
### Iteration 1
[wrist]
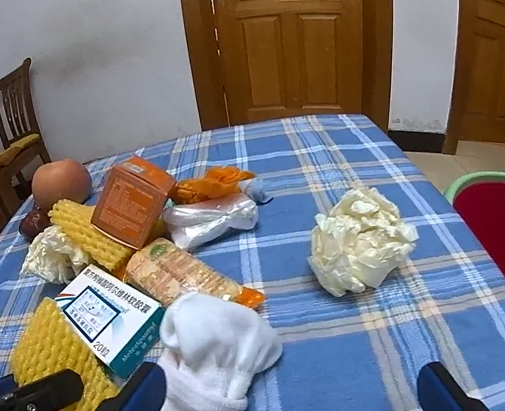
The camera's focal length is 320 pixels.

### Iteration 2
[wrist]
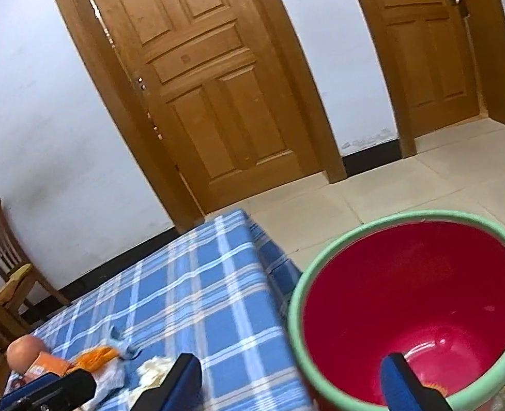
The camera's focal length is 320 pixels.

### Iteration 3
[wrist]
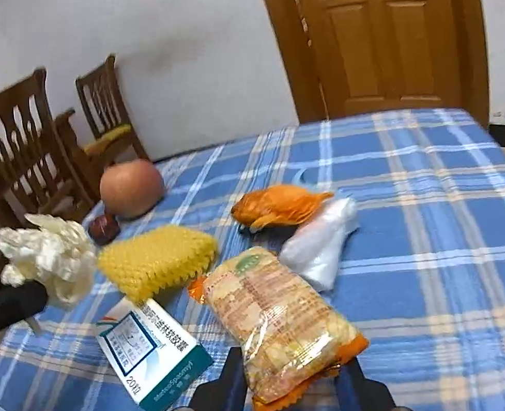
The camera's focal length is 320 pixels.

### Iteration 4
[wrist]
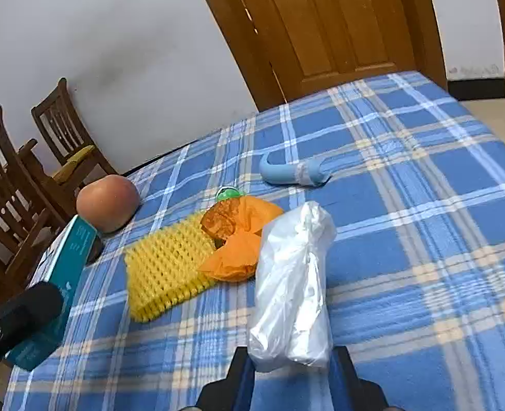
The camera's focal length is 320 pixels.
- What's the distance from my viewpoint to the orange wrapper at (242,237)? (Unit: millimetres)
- 213 mm.
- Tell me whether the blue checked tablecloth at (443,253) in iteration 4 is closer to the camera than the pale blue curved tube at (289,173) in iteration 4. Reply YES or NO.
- YES.
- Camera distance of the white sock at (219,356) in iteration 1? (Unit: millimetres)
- 125 mm.
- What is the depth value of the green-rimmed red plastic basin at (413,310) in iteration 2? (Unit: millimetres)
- 399 mm.
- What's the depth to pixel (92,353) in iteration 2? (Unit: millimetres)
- 276 mm.
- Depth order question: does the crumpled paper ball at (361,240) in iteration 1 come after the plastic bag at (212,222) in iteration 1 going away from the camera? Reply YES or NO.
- NO.
